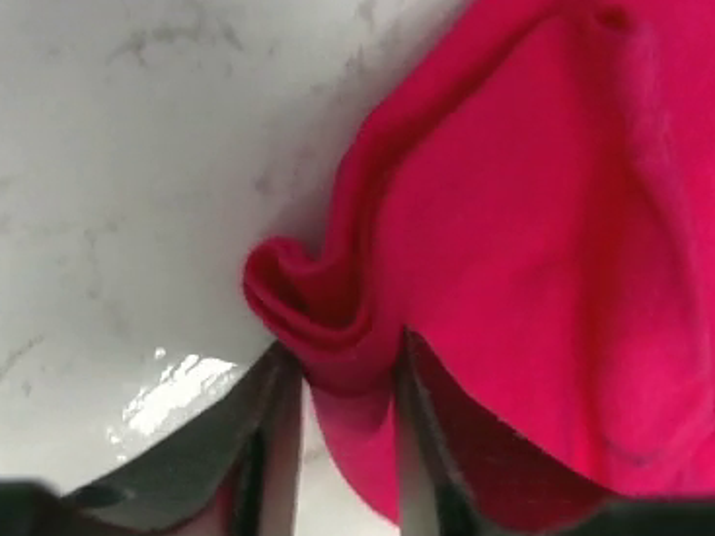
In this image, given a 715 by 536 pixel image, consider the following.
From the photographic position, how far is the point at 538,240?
6.18 inches

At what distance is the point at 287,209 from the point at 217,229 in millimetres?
13

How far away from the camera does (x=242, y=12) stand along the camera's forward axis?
0.372ft

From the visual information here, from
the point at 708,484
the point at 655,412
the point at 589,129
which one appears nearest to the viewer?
the point at 589,129

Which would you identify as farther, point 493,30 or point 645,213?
point 645,213

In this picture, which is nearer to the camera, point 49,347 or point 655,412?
point 49,347

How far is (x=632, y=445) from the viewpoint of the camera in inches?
8.08

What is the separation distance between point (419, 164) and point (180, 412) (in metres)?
0.066

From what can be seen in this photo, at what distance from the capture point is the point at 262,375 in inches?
4.62

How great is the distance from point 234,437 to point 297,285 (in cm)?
4.7

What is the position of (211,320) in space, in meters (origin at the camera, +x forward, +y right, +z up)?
(0.140, -0.027, -0.010)

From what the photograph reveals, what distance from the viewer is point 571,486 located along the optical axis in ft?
0.254

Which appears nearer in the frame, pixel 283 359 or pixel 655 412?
pixel 283 359

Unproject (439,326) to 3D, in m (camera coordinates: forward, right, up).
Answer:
(0.154, 0.016, -0.012)

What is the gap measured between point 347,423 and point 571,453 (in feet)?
0.243

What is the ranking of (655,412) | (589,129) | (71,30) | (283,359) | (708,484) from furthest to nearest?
(708,484)
(655,412)
(589,129)
(283,359)
(71,30)

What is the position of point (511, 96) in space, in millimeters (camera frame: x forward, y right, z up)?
(137, 28, 31)

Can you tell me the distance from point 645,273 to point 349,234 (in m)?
0.077

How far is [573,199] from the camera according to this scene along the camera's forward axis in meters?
0.156

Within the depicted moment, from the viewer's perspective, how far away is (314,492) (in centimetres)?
17.8

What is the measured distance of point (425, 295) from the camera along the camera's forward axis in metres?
0.148

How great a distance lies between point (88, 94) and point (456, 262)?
74 millimetres

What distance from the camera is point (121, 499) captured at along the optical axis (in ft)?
0.237
